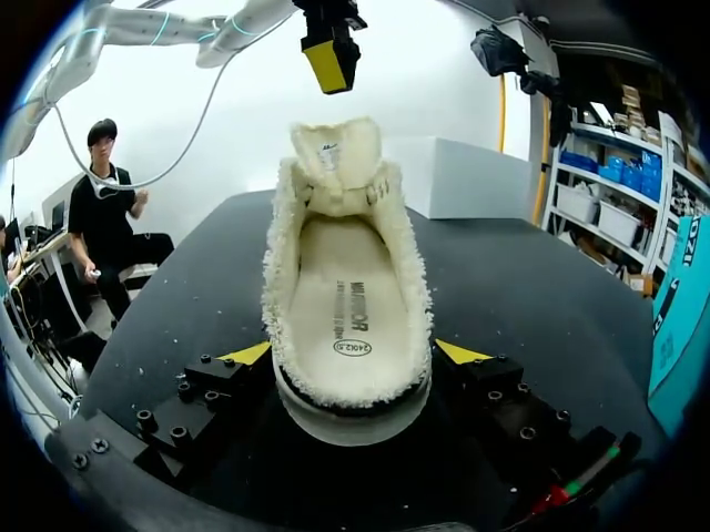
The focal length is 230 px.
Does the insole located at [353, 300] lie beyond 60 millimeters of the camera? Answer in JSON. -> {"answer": true}
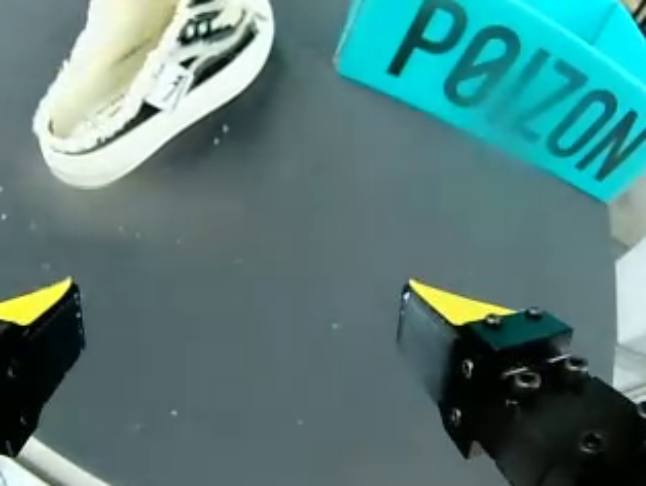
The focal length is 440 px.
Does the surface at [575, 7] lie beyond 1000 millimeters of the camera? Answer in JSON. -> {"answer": false}
